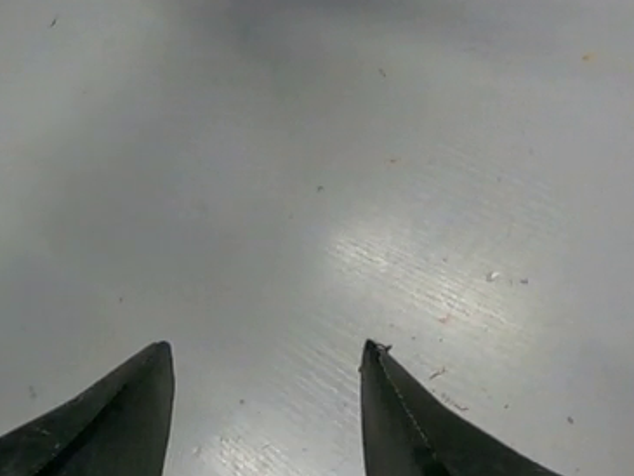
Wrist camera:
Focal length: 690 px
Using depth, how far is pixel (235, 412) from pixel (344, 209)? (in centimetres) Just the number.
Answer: 12.6
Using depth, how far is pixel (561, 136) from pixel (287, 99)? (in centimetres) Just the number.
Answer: 16.0
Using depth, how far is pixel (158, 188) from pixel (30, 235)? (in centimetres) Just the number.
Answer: 10.6
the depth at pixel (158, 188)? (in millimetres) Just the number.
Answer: 434
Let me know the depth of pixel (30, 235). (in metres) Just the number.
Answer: 0.464
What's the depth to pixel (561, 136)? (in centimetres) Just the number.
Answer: 34.8
